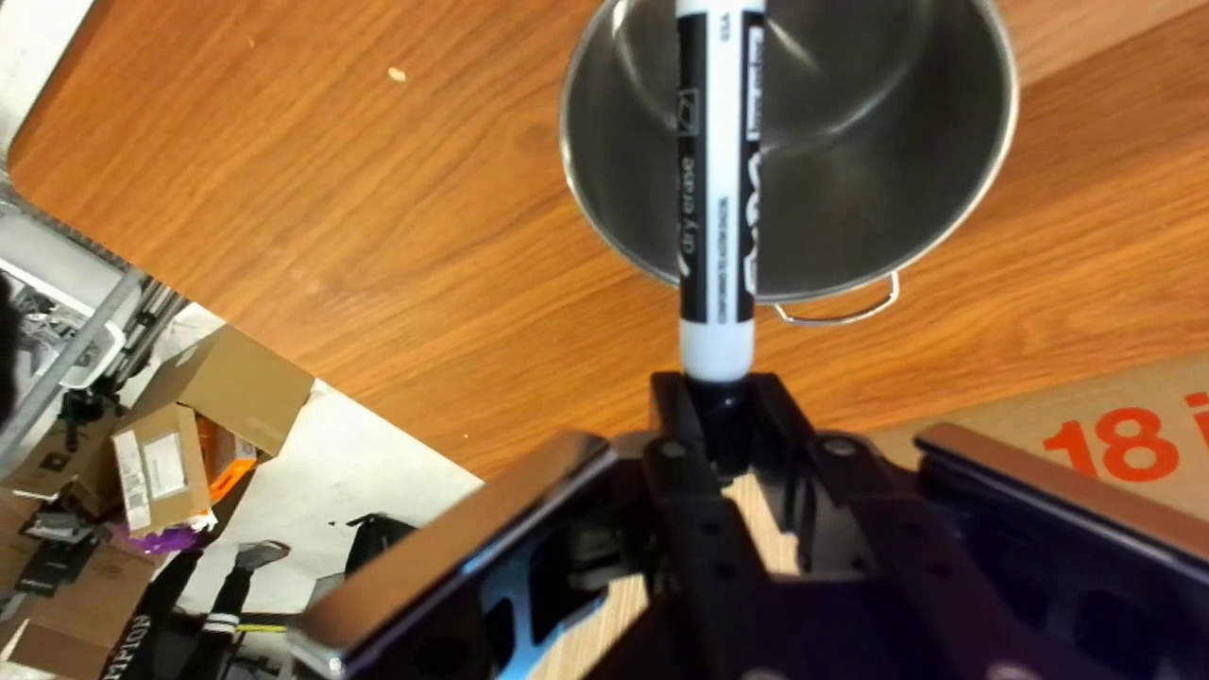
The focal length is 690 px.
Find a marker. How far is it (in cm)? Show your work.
Position in the image: (720, 170)
Edges: (678, 192), (758, 192)
Size in the image = 758 - 678 = 80 px
Physical size ~ 1.7 cm
Depth = focal length * physical size / size in the image = 690 * 1.7 / 80 = 14.7 cm
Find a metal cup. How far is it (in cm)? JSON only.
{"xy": [851, 208], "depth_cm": 19.7}
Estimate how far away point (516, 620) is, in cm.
10.5
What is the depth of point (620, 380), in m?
0.349
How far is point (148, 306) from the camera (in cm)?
147.0
